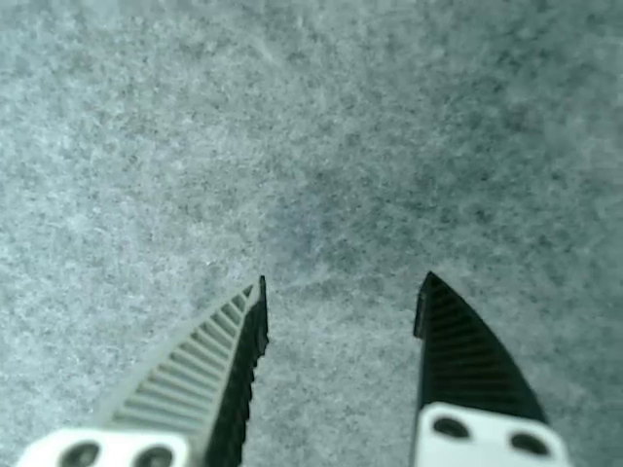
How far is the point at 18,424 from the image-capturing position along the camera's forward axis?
164mm

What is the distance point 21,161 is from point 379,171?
0.358 ft

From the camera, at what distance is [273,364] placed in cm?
15.3

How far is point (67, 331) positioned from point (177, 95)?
0.292ft

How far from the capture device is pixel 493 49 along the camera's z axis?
0.123m

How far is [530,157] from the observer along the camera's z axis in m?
0.133

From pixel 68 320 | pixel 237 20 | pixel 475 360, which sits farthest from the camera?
pixel 68 320

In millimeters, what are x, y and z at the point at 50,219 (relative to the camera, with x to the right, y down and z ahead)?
(-82, -5, 140)

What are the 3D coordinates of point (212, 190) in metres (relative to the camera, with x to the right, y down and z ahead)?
(-0.030, -0.014, 0.136)

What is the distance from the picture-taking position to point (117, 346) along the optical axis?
15.3cm

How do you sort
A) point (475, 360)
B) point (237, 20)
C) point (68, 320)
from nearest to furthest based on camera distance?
1. point (475, 360)
2. point (237, 20)
3. point (68, 320)

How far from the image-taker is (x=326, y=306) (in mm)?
147

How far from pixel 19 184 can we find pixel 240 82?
7.6 centimetres

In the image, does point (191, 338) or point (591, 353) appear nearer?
point (191, 338)

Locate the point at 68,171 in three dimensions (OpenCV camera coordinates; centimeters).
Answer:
(-7.4, -1.9, 13.5)

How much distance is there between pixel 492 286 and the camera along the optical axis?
145 mm

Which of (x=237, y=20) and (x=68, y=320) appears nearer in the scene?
(x=237, y=20)

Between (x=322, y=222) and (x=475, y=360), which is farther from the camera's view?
(x=322, y=222)

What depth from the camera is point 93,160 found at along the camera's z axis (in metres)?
0.134

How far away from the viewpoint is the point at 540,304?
0.481ft

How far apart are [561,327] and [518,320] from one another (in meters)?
0.015

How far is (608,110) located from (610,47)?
18 millimetres
